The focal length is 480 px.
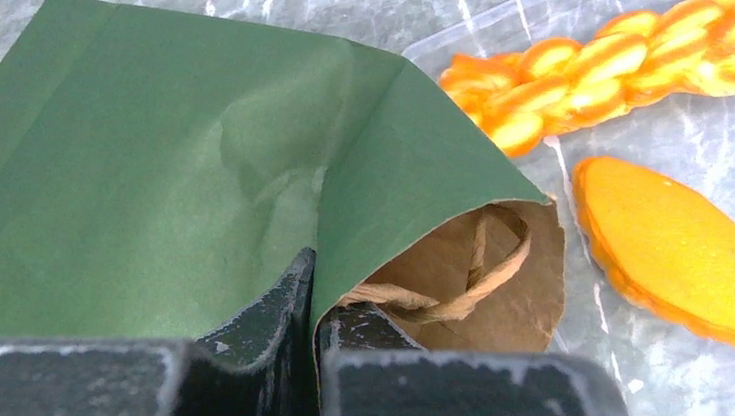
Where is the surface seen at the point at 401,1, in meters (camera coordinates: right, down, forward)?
(0.025, -0.150, 0.349)

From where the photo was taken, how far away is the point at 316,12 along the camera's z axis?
0.345 m

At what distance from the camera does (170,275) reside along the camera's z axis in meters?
0.227

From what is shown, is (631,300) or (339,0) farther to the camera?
(339,0)

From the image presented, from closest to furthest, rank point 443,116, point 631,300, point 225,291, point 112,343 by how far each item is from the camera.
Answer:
1. point 112,343
2. point 443,116
3. point 225,291
4. point 631,300

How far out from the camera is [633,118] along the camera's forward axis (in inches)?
13.20

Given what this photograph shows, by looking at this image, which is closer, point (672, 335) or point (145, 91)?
point (145, 91)

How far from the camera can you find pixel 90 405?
0.031 meters

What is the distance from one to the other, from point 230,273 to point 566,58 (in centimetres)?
24.4

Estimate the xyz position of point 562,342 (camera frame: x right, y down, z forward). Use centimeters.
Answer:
(12.0, 8.3, 30.3)

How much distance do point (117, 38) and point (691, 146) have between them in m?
0.378

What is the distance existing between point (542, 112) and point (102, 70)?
267 mm

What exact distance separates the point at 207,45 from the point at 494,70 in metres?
0.175

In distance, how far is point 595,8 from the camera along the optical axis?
0.352m

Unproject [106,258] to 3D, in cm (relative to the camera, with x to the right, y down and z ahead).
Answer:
(-12.9, 2.5, 22.9)

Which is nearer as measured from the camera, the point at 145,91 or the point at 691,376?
the point at 145,91

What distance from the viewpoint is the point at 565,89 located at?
30.4 cm

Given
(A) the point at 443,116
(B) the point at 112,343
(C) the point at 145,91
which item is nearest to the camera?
(B) the point at 112,343

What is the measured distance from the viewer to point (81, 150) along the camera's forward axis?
248 millimetres

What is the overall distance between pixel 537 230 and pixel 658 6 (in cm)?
31.8

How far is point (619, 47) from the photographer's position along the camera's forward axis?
0.306 meters

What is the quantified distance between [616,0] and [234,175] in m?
0.305

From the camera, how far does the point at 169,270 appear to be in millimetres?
228
